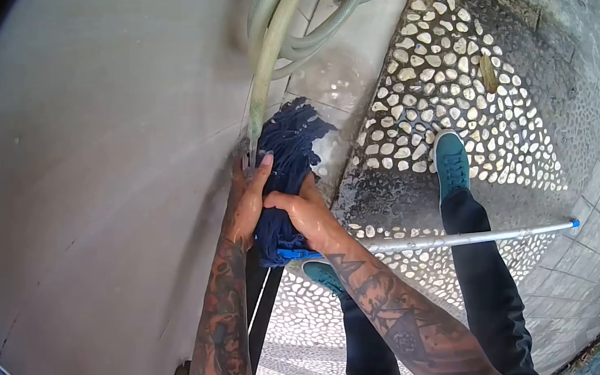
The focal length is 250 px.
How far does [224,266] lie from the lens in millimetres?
308

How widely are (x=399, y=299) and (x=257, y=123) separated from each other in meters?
0.257

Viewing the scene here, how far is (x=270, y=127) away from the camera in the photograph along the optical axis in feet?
1.434

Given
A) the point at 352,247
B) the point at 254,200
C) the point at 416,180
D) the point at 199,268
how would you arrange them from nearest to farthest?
the point at 352,247
the point at 254,200
the point at 199,268
the point at 416,180

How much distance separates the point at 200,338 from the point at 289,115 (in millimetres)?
406

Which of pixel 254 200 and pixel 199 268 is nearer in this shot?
pixel 254 200

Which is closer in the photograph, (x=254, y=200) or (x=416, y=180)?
(x=254, y=200)

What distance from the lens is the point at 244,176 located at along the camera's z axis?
1.337ft

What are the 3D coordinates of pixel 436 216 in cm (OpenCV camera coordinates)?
(43.3, 8.9, 70.3)

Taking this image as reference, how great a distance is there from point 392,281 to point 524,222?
787mm

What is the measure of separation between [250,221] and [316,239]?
0.321ft

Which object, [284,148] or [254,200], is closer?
[254,200]

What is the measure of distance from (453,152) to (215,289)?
2.074ft

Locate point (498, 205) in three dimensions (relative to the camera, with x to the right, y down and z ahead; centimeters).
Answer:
(65.8, 5.0, 63.5)

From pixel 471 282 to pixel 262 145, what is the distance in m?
0.535

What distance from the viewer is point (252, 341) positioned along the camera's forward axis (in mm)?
488

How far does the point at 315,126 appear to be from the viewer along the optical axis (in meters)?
0.479

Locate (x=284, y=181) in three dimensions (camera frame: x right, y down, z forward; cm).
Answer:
(-2.4, -0.9, 38.2)

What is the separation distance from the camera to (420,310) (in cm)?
23.4

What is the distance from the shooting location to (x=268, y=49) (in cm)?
19.8

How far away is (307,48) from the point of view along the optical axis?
1.084ft

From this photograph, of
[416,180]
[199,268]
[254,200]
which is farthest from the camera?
[416,180]

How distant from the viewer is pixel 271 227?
341mm
